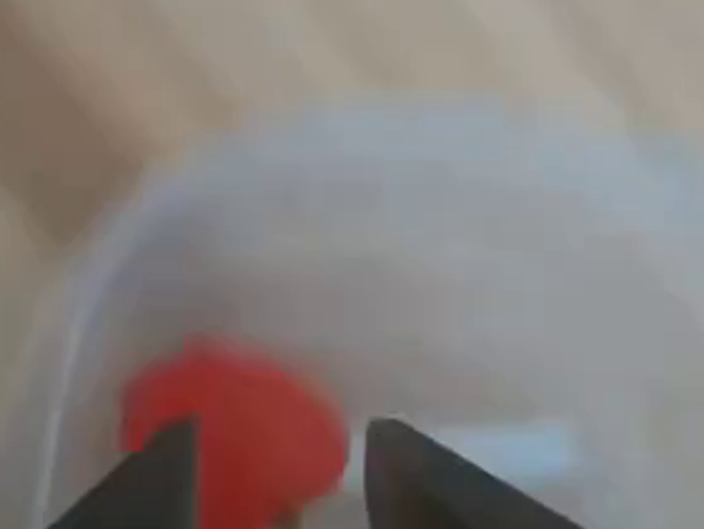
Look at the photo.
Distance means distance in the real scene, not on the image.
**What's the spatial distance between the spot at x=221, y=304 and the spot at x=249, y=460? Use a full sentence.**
The direct distance between the spot at x=221, y=304 and the spot at x=249, y=460 works out to 3.7 centimetres.

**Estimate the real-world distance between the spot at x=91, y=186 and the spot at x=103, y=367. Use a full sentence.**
From the spot at x=91, y=186 to the spot at x=103, y=367 it is 3.9 centimetres.

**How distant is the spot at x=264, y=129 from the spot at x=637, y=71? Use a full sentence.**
The estimated distance from the spot at x=264, y=129 to the spot at x=637, y=71 is 11.1 centimetres.

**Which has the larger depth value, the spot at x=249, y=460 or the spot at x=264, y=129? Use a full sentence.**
Looking at the spot at x=249, y=460 and the spot at x=264, y=129, the one further back is the spot at x=264, y=129.

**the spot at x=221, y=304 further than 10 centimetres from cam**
yes

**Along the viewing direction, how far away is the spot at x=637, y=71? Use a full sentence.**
Along the camera's viewing axis, the spot at x=637, y=71 is 24.0 centimetres out.

